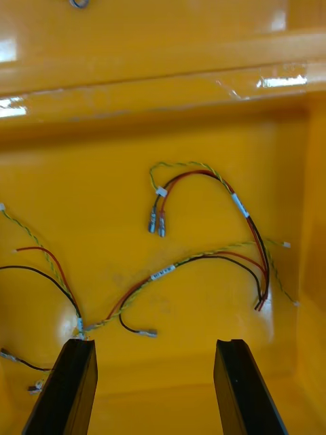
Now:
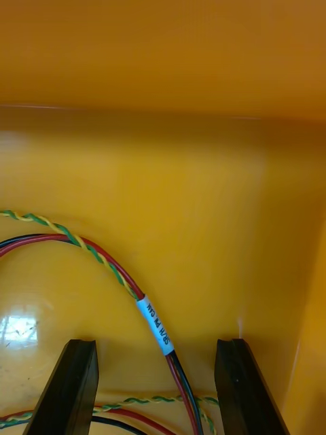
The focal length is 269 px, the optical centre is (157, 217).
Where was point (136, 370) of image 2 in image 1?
[232, 231]
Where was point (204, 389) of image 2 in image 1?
[263, 236]
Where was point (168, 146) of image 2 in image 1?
[238, 127]
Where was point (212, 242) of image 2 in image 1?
[260, 165]
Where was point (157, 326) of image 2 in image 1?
[241, 205]
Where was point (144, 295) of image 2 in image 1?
[234, 192]
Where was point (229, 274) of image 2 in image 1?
[268, 178]
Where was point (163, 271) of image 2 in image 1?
[240, 181]
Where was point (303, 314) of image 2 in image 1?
[303, 192]
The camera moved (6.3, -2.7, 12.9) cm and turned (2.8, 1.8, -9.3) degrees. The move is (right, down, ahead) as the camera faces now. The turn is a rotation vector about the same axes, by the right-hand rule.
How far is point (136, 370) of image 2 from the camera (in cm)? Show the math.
In image 1: (232, 231)
Lens distortion: small
Without the rotation = (232, 231) rotated by (-2.8, -1.8, 9.3) degrees = (219, 255)
Shift in y = 255 − 370 = -115 px
Pixels from centre = 255 − 217 = 38 px
Depth = (focal length × move down − pixels from centre × move ahead) ÷ shift = (269 × (-2.7) − 38 × 12.9) ÷ (-115) = (-726.3 − 490.2) ÷ (-115) = -1216.5 ÷ (-115) = 10.6 cm
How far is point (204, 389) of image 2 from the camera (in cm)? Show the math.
In image 1: (263, 236)
Lens distortion: small
Without the rotation = (263, 236) rotated by (-2.8, -1.8, 9.3) degrees = (249, 265)
Shift in y = 265 − 389 = -124 px
Pixels from centre = 265 − 217 = 48 px
Depth = (focal length × move down − pixels from centre × move ahead) ÷ shift = (269 × (-2.7) − 48 × 12.9) ÷ (-124) = (-726.3 − 619.2) ÷ (-124) = -1345.5 ÷ (-124) = 10.9 cm
